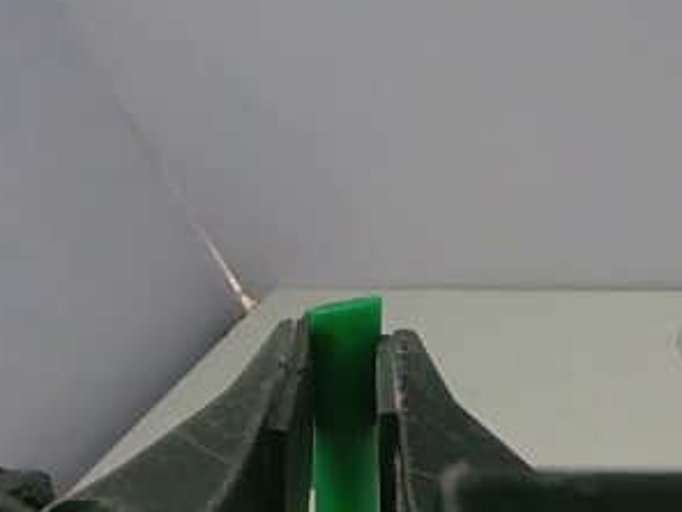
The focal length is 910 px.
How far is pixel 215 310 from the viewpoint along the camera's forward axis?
3.334 ft

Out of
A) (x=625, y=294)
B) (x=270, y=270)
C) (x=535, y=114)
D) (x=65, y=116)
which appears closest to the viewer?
(x=535, y=114)

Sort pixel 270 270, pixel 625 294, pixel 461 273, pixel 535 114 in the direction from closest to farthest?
pixel 535 114 < pixel 625 294 < pixel 461 273 < pixel 270 270

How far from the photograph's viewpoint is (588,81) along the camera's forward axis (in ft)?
1.96

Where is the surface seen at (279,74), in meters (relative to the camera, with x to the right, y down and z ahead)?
(-0.051, -0.153, 0.768)

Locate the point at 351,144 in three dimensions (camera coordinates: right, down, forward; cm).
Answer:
(1.0, -9.5, 77.0)

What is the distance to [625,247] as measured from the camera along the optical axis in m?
0.67

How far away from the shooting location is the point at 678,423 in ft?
1.81

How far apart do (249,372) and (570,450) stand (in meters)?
0.49

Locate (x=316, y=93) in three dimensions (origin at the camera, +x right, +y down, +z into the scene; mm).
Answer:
(-19, -136, 756)

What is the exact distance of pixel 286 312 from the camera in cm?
91.8

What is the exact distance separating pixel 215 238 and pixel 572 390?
0.48 m

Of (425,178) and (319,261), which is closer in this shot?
(425,178)

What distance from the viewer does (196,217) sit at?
983 mm

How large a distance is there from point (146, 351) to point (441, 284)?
33.0cm

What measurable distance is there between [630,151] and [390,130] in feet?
0.66

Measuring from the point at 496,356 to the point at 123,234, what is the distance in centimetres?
42.7

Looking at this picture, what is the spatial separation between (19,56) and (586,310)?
1.846 ft

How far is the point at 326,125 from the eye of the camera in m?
0.77

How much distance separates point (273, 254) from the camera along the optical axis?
3.102ft

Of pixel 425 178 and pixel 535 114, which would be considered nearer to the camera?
pixel 535 114

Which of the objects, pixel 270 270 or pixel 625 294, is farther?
pixel 270 270

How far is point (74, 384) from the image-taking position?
89.3 cm
